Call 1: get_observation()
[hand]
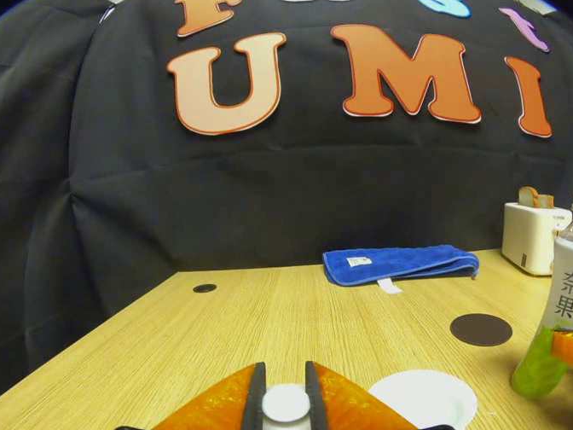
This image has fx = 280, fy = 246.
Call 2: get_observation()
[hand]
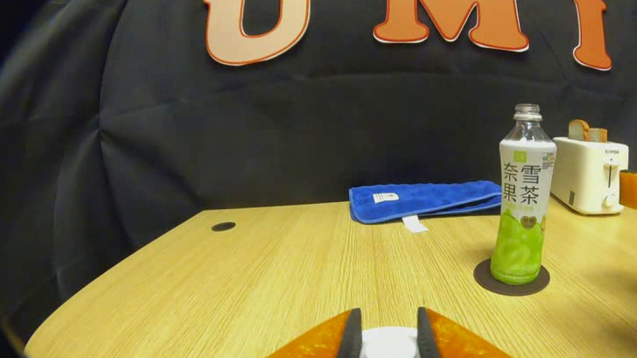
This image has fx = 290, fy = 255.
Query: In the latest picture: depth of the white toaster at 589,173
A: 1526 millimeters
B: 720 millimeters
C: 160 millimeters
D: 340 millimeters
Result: D
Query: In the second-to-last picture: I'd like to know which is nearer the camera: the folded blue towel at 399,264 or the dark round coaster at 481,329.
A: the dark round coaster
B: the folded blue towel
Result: A
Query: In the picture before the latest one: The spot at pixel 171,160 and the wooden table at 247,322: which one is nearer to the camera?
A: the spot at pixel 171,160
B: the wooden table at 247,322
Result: B
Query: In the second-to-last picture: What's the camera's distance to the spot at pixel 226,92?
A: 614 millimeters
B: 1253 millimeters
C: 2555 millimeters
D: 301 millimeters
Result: A
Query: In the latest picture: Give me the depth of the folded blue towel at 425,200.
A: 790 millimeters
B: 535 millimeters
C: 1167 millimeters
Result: B
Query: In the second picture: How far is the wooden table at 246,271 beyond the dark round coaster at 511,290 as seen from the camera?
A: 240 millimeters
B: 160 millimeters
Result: B
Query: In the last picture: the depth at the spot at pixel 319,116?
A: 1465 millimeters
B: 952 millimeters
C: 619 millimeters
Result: C
